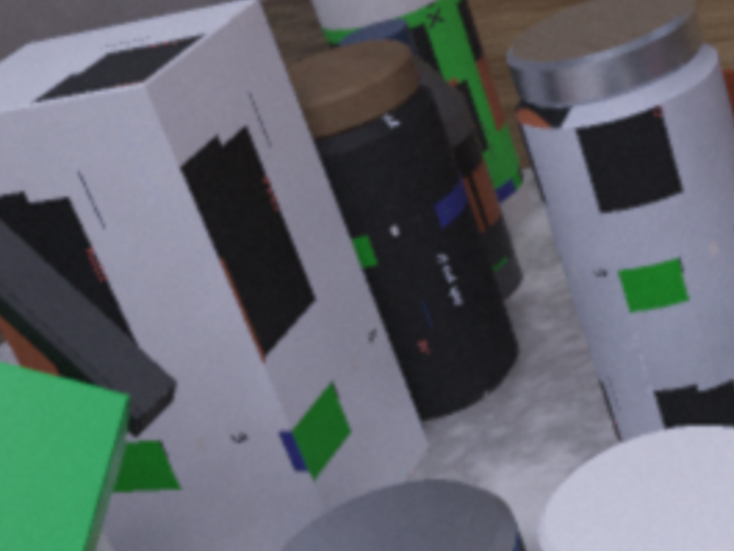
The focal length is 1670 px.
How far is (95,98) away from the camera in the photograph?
526mm

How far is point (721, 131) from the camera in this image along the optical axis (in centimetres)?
52.3

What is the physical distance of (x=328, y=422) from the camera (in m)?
0.580

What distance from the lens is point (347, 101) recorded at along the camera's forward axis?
0.605m

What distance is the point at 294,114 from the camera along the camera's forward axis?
0.583 meters

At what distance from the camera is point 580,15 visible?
546 millimetres

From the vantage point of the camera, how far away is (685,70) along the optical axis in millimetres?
515
